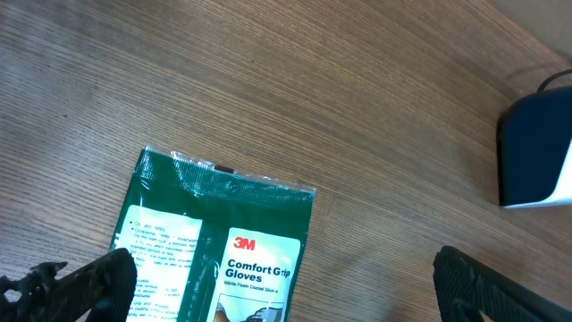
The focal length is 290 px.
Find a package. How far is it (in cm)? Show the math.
Position in the image: (211, 229)
Endpoints: (115, 228), (298, 272)
Span in the image = √((298 − 115)² + (272 − 228)²) = 188 px
Real span ≈ 13.7 cm
Distance = focal length × real span / span in the image = 290 × 13.7 / 188 = 21.1 cm
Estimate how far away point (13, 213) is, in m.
0.185
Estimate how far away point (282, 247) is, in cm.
22.7
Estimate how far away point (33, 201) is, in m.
0.188
